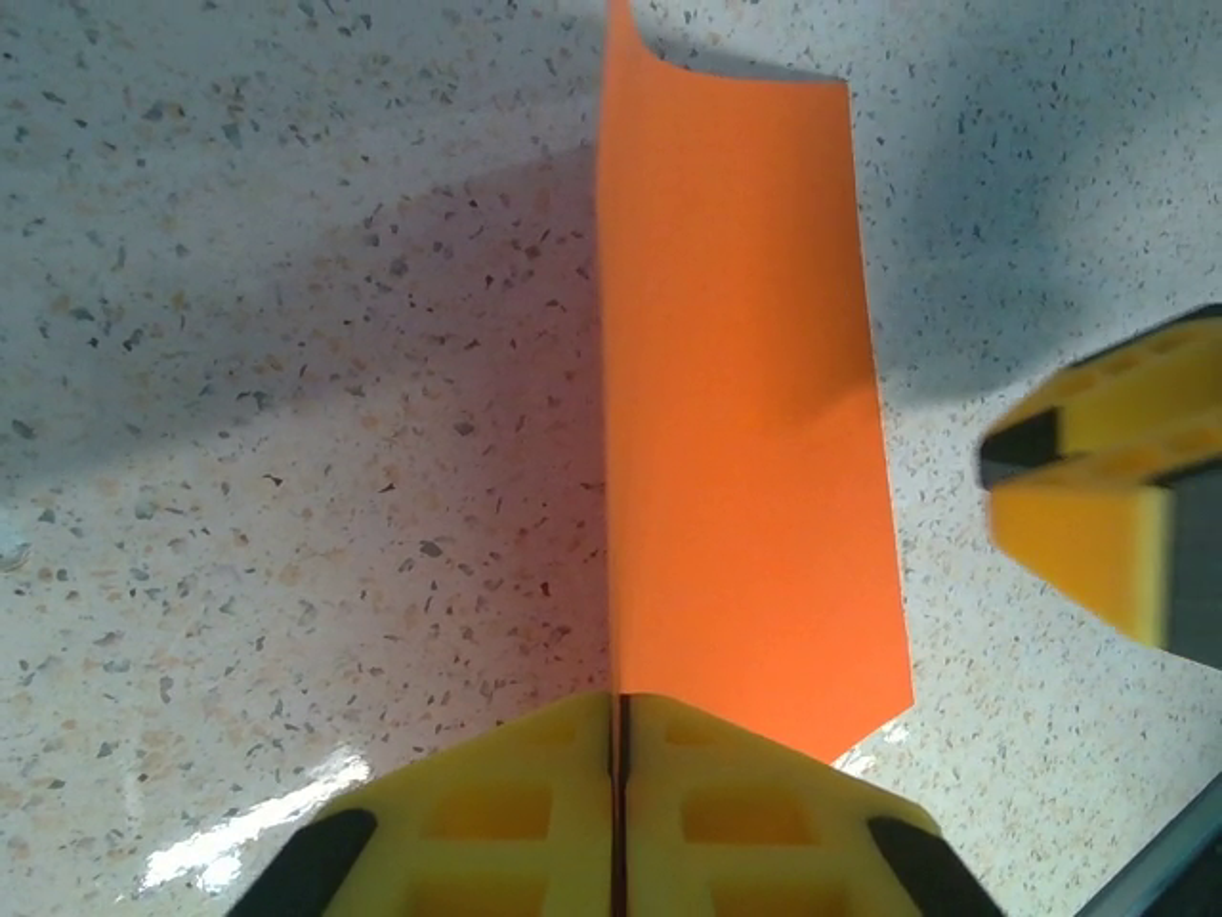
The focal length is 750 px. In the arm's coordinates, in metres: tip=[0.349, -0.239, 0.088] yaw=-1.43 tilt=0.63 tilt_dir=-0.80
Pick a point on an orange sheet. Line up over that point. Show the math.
Orange sheet: pixel (757, 612)
Where the gripper would land: (439, 579)
Offset right in the image ≈ 0.088 m
Offset up in the image ≈ -0.022 m
Image right, in the arm's axes = (cos(yaw), sin(yaw)) = (cos(-1.43), sin(-1.43)) = (0.140, -0.990)
Image up, in the arm's axes = (-sin(yaw), cos(yaw)) = (0.990, 0.140)
Move = offset right × image right + offset up × image up = 0.088 × (0.140, -0.990) + (-0.022) × (0.990, 0.140) = (-0.009, -0.090) m
New position = tip + move = (0.349, -0.239) + (-0.009, -0.090) = (0.340, -0.329) m
Length of the move = √((-0.009)² + (-0.090)²) = 0.090 m
Already lined up (within 0.02 m)? 0.090 ≥ 0.02, so no
